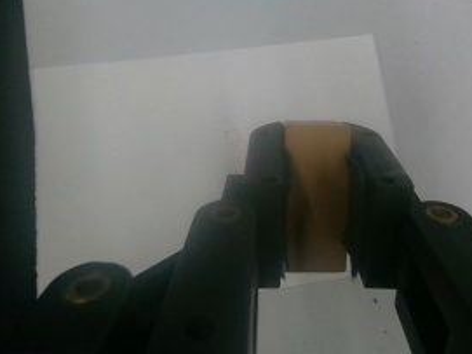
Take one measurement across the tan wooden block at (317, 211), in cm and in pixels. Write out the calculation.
Physical span: about 3.8 cm
Opposite edges: (317, 122), (317, 271)
Span in the image = 271 - 122 = 149 px
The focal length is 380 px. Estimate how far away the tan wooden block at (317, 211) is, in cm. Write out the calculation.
Distance from the camera = focal length * physical span / span in the image = 380 * 3.8 / 149 = 9.7 cm
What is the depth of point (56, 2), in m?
0.162
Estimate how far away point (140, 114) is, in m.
0.159
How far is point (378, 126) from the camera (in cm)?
16.9
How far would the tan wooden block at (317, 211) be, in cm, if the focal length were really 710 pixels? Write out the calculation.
Distance from the camera = focal length * physical span / span in the image = 710 * 3.8 / 149 = 18.1 cm
